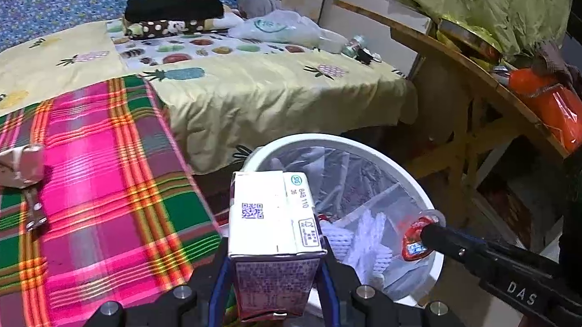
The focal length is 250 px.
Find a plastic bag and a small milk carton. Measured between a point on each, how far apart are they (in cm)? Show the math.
Plastic bag: at (279, 26), depth ≈ 90.2 cm
Small milk carton: at (275, 246), depth ≈ 9.3 cm
Offset across the image ≈ 65.2 cm
Depth offset = 90.2 − 9.3 = 80.9 cm
Straight-line distance = √(offset across the image² + depth offset²) = √(65.2² + 80.9²) = 103.9 cm
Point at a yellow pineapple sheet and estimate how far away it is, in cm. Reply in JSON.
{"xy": [229, 104], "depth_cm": 55.6}
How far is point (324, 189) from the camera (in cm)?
38.5
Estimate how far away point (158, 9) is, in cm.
76.7
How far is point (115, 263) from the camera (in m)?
0.163
